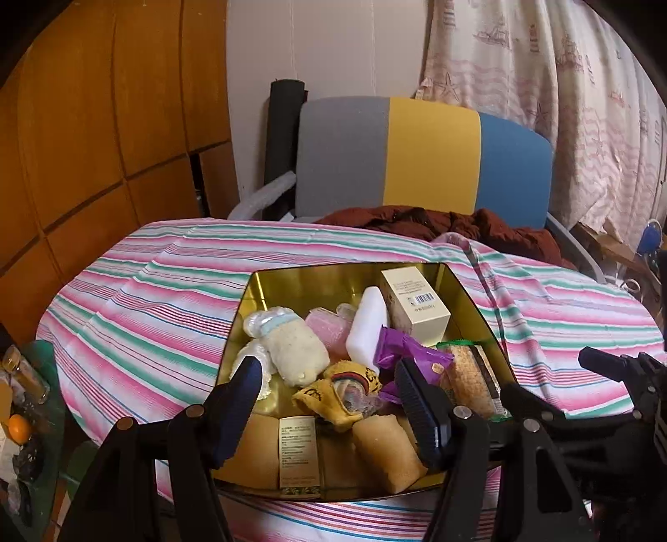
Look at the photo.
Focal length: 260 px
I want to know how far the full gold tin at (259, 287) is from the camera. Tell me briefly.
About 34.6 centimetres.

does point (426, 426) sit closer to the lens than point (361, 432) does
yes

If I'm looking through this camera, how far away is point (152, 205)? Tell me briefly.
It's about 80.1 centimetres away.

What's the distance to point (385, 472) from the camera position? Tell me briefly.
It's about 12.3 centimetres away.

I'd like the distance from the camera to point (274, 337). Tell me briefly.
Roughly 24.6 centimetres.

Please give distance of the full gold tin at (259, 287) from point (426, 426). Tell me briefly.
The distance is about 30.6 centimetres.

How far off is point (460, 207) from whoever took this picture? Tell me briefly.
It's roughly 87.7 centimetres from the lens.

